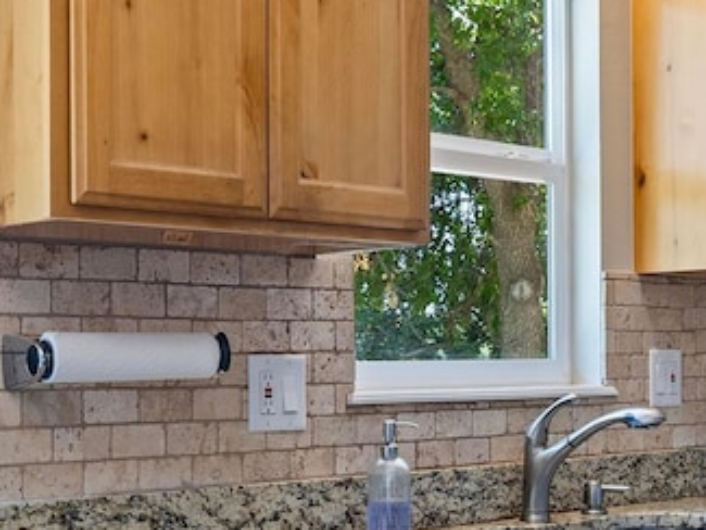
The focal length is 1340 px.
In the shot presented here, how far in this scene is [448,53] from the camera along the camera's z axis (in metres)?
2.77

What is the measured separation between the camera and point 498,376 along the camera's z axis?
2.77 m

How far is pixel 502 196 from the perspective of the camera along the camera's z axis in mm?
2847

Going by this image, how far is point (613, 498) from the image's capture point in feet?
9.16

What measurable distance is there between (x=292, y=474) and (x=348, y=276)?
37 centimetres

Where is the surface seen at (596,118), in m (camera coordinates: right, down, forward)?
(0.53, -0.32, 2.90)

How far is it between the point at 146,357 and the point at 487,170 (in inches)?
40.3

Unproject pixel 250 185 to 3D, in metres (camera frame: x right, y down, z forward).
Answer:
(-0.14, -0.11, 1.94)

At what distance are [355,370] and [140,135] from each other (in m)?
0.79

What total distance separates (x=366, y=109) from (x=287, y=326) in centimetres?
46

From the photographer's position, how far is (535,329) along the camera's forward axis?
9.42ft

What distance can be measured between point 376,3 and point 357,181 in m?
0.28

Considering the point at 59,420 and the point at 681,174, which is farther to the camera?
the point at 681,174

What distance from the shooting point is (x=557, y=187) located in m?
2.92

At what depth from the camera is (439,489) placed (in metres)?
2.50

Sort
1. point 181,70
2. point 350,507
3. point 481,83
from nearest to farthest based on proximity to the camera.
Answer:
point 181,70 → point 350,507 → point 481,83

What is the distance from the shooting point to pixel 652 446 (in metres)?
2.92

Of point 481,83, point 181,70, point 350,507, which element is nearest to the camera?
point 181,70

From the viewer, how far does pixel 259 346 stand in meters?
2.31

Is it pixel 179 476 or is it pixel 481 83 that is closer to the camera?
pixel 179 476

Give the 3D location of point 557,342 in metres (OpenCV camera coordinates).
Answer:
(0.44, 0.17, 2.89)

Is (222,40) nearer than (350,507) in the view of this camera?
Yes

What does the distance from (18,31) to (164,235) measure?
1.13 ft
